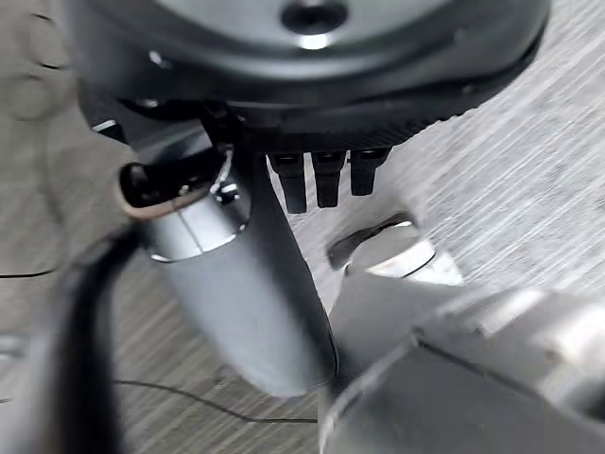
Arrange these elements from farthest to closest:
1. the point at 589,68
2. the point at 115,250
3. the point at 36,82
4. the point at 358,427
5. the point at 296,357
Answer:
the point at 36,82 > the point at 589,68 > the point at 358,427 > the point at 296,357 > the point at 115,250

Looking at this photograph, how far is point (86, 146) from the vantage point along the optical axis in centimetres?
61.1

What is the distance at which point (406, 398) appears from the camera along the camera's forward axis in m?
0.111

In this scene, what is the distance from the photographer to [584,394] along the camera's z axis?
8.5cm

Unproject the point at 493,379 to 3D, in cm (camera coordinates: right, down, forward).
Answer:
(6.9, 5.1, 10.2)

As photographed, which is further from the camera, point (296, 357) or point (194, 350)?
point (194, 350)

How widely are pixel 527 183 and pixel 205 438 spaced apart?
32.80 inches

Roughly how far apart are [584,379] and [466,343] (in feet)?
0.128

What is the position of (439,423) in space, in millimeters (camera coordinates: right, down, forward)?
(47, 63, 97)

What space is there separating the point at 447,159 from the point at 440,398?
523 mm

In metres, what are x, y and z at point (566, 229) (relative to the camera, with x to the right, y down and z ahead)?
(0.487, -0.013, 0.521)

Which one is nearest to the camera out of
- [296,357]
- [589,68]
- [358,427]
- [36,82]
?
[296,357]

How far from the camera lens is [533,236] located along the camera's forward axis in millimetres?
529

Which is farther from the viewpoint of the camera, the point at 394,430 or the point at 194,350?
the point at 194,350

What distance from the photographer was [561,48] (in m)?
0.492

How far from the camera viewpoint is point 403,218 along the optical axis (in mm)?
550

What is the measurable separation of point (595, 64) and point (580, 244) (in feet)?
1.043

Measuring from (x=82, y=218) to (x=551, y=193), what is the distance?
93.9cm

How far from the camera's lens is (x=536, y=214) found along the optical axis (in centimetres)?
52.4

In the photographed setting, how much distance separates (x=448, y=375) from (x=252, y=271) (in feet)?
0.309

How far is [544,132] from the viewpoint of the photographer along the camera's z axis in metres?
0.511

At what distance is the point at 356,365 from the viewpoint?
13.9cm

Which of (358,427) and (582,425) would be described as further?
(358,427)
